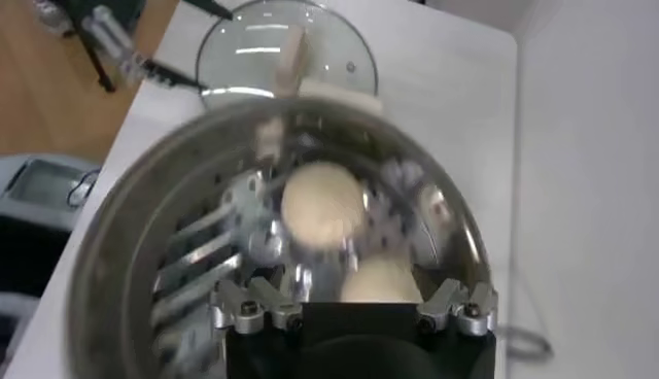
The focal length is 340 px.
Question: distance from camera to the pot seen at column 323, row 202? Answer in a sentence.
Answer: The depth of the pot seen at column 323, row 202 is 284 millimetres.

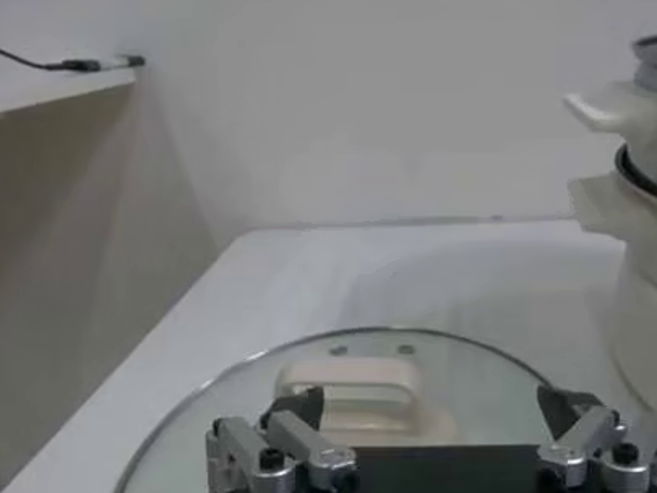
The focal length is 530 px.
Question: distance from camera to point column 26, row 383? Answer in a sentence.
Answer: The depth of point column 26, row 383 is 916 millimetres.

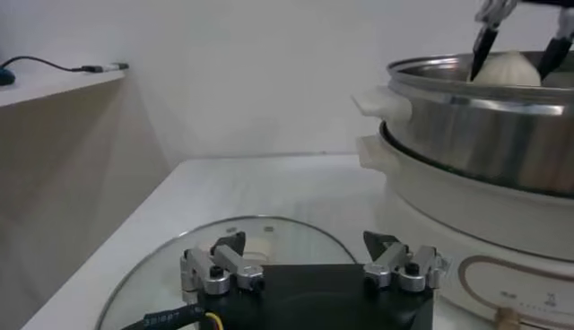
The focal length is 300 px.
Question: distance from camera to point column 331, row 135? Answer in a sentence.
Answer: The depth of point column 331, row 135 is 662 millimetres.

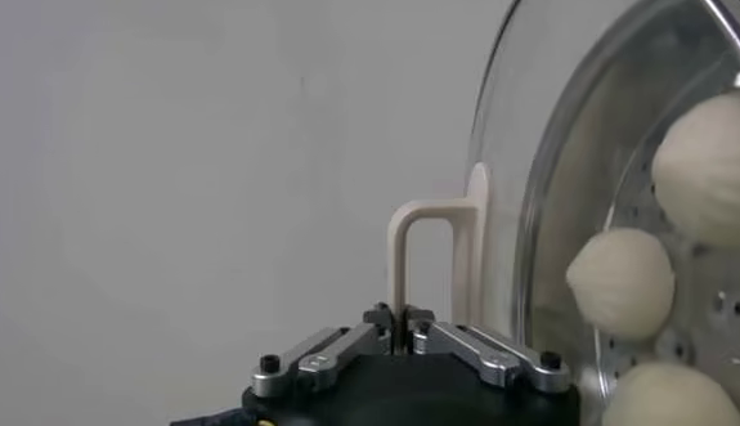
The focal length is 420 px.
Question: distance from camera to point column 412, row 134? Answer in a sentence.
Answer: The depth of point column 412, row 134 is 523 millimetres.

